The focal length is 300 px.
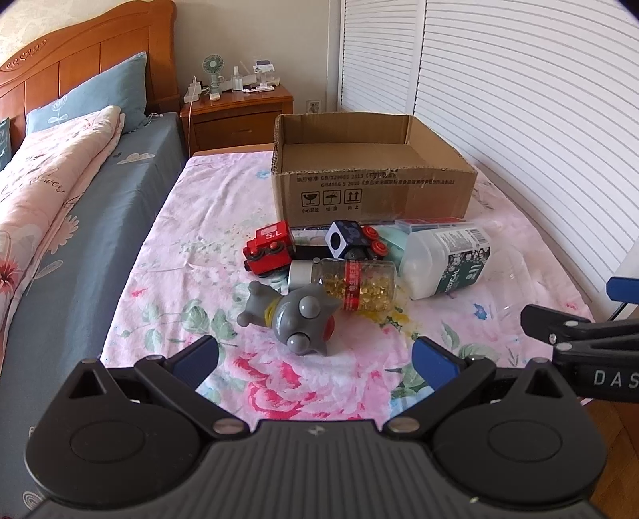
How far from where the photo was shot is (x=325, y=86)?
1.448 meters

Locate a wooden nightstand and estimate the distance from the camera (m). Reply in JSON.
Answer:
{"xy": [236, 111], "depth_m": 1.067}

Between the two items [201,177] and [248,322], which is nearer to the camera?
[248,322]

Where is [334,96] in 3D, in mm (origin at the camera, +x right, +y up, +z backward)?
(99, 963, -1475)

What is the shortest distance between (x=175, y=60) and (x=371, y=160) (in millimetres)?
1212

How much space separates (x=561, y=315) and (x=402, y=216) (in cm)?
26.5

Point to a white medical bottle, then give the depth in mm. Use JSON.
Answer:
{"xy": [443, 260], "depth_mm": 242}

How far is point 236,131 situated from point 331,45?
29.25 inches

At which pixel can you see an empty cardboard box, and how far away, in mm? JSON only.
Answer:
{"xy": [371, 191], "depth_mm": 327}

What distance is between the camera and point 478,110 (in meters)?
0.564

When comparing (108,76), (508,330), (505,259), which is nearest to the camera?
(508,330)

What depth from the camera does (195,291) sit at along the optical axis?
0.292 m

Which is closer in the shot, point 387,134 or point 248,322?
point 248,322

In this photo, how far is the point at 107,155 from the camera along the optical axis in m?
0.770

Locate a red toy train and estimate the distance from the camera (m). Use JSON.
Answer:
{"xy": [269, 248], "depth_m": 0.291}

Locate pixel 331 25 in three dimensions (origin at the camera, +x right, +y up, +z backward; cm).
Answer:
(7.8, 126.5, -117.0)

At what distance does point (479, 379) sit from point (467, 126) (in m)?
0.746

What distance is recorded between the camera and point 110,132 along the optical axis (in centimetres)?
78.9

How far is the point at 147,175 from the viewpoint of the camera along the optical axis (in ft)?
2.279

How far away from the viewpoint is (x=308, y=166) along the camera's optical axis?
0.452 m

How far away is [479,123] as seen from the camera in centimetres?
57.5
